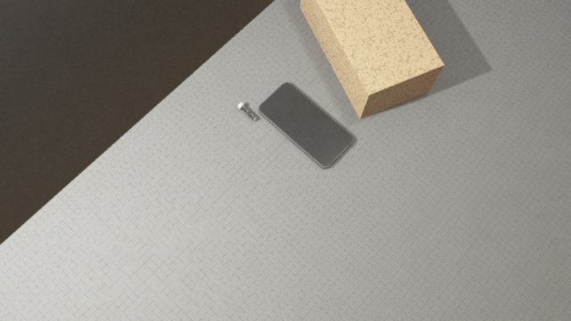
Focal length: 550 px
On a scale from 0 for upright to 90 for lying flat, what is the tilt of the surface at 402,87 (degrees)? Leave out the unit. 0
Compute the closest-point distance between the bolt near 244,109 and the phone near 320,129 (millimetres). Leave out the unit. 9
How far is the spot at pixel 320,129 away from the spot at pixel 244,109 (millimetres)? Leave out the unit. 121
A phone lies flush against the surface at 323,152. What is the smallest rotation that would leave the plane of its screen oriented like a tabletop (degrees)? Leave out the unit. 0
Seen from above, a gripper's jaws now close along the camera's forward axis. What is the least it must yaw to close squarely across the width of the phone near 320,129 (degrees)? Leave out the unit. 43
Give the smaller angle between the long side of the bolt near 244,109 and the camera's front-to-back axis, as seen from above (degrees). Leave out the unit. 48
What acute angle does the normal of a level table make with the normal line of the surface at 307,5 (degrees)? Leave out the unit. 90
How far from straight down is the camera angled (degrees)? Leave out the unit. 20
